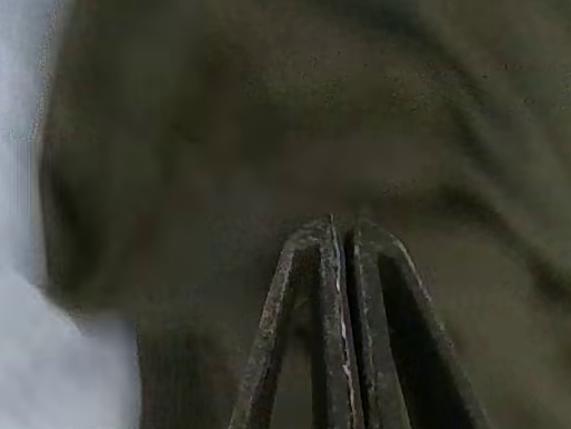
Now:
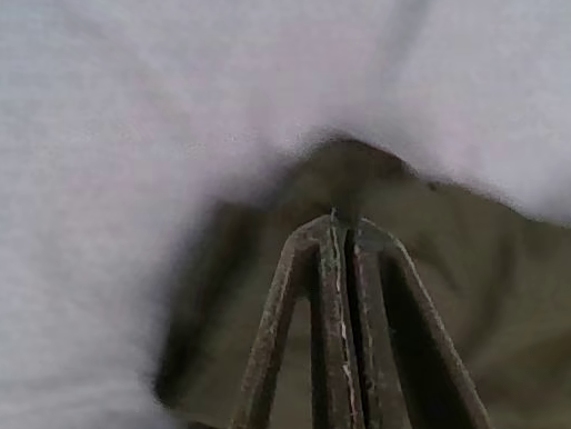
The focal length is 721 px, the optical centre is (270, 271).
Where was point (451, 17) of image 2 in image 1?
out of view
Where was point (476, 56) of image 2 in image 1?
out of view
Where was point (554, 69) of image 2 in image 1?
out of view
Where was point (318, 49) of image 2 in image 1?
out of view
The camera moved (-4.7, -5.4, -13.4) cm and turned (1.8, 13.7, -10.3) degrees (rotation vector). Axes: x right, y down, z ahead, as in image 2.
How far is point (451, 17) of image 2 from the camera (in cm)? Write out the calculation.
Match in image 1: out of view, so can't triangulate
Estimated depth ≈ 25.2 cm
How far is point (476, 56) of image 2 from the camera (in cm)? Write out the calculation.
Match in image 1: out of view, so can't triangulate
Estimated depth ≈ 26.2 cm
